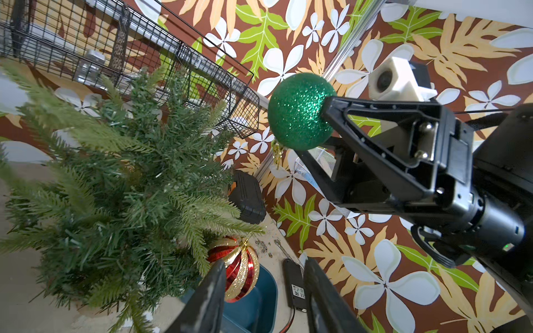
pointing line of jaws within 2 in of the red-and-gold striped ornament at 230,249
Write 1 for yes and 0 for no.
0
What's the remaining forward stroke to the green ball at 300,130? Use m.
Looks like 0.07 m.
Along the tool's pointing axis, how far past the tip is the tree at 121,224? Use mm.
Roughly 87 mm ahead of the tips.
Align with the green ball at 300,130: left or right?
The answer is right.
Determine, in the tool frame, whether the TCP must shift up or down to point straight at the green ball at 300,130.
Shift up.
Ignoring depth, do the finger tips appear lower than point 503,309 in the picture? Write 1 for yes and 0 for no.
0.
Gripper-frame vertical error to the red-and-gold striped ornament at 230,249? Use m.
It's 0.11 m down.
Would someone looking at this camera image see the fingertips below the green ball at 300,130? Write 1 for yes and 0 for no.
1.
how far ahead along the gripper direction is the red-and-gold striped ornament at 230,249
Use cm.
Roughly 10 cm.
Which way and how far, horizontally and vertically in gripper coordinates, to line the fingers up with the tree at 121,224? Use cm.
Shift 15 cm to the left and 5 cm down.
